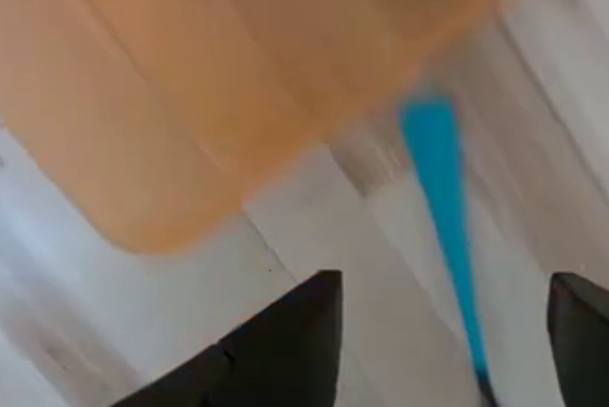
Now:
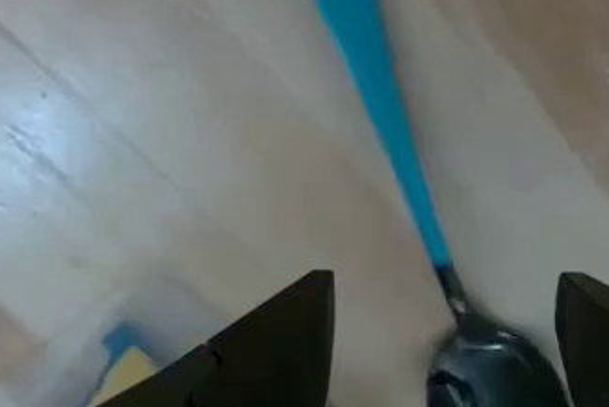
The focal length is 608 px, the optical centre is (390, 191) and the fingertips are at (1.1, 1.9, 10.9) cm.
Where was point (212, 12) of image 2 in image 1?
[370, 211]
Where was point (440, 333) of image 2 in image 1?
out of view
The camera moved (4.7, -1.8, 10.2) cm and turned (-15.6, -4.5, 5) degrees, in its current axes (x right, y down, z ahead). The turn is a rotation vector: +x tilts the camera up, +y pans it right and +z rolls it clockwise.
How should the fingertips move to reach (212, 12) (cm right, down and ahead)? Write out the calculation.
Match in image 1: (370, 211)
Lens distortion: small
Without the rotation = (370, 211) rotated by (15.6, 4.5, -5) degrees = (413, 42)
Shift in x = 413 - 212 = 201 px
Pixels from centre = 413 - 390 = 23 px
Depth = (focal length * move right - pixels from centre * move ahead) / shift = (608 * 4.7 - 23 * 10.2) / 201 = (2857.6 - 234.6) / 201 = 2623 / 201 = 13.0 cm
Right of the camera = (x - centre x) * depth / focal length = (212 - 390) * 13.0 / 608 = -3.8 cm
Down from the camera = (y - centre y) * depth / focal length = (12 - 191) * 13.0 / 608 = -3.8 cm
From the fingertips = (right, down, depth) - fingertips = (-3.8, -3.8, 13.0) - (1.1, 1.9, 10.9) = (-4.9, -5.7, 2.1) cm
Would the fingertips close on that exact spot? no
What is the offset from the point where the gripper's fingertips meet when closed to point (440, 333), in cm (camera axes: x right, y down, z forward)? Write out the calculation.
Match in image 1: out of view, so can't triangulate
Depth by eye: about 17.5 cm
Right of the camera = (x - centre x) * depth / focal length = (440 - 390) * 17.5 / 608 = 1.4 cm
Down from the camera = (y - centre y) * depth / focal length = (333 - 191) * 17.5 / 608 = 4.1 cm
From the fingertips = (right, down, depth) - fingertips = (1.4, 4.1, 17.5) - (1.1, 1.9, 10.9) = (0.3, 2.2, 6.6) cm
Would the fingertips close on that exact spot? no
